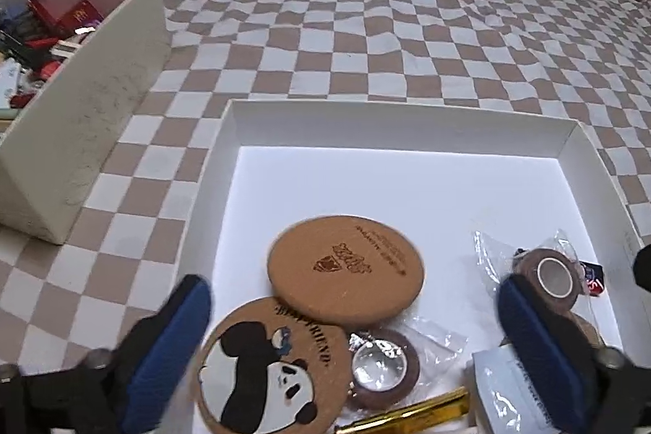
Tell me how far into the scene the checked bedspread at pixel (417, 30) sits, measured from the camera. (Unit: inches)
In this image, the depth of the checked bedspread at pixel (417, 30) is roughly 18.4 inches.
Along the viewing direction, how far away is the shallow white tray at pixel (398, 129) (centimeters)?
The depth of the shallow white tray at pixel (398, 129) is 31.6 centimeters.
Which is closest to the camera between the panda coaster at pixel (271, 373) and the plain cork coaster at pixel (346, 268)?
Between the panda coaster at pixel (271, 373) and the plain cork coaster at pixel (346, 268), the one more in the foreground is the panda coaster.
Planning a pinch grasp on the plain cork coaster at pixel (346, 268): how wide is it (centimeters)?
The plain cork coaster at pixel (346, 268) is roughly 9.5 centimeters across.
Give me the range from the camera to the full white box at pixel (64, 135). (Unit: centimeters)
The camera is separated from the full white box at pixel (64, 135) by 22.5 centimeters.
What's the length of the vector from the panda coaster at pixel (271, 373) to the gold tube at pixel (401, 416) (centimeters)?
In the real scene, the panda coaster at pixel (271, 373) and the gold tube at pixel (401, 416) are separated by 7.3 centimeters, point to point.
